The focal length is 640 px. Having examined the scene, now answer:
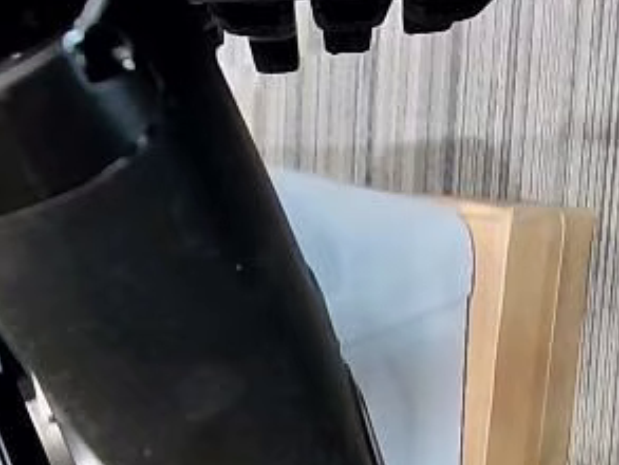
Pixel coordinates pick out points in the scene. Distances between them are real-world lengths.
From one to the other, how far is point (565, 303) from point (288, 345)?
60.6cm

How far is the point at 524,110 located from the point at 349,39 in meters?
0.622

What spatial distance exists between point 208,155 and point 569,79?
66.8cm

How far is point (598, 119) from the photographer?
63.9 centimetres

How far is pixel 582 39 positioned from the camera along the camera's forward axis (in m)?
0.650

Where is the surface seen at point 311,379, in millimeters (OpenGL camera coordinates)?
(0, -19, -85)

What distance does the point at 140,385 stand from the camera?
7.5cm

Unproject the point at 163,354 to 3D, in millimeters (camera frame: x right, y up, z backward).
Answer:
(-17, -14, -73)

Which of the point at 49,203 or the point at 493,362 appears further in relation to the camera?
the point at 493,362

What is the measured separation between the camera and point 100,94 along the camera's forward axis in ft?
0.196

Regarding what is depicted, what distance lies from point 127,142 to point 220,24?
40 mm

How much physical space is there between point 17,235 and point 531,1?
71.7 cm

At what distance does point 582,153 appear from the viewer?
0.651 meters

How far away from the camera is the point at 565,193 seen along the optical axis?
0.663m

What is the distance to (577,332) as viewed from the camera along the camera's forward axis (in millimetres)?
652

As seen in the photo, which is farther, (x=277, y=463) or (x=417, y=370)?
(x=417, y=370)

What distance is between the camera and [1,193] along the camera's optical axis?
62 millimetres

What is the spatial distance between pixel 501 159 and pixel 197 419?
2.225ft

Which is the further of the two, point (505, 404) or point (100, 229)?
point (505, 404)

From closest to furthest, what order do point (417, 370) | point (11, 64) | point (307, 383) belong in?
point (11, 64) → point (307, 383) → point (417, 370)

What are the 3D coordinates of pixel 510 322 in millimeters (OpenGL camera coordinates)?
(172, -75, -557)

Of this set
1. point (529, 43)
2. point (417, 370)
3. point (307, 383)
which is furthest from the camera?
point (529, 43)

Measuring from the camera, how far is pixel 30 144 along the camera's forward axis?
5.9 centimetres
